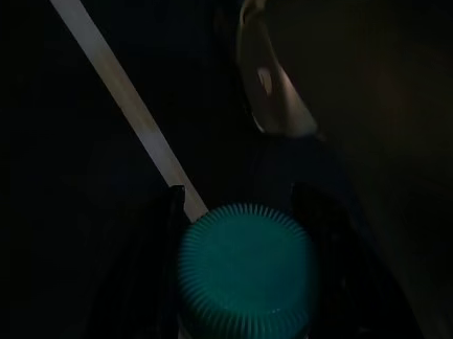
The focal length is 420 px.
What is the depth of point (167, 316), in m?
0.075
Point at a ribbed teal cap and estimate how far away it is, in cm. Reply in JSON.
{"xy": [247, 260], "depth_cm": 8.2}
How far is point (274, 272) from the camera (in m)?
0.081
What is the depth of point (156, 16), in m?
0.529
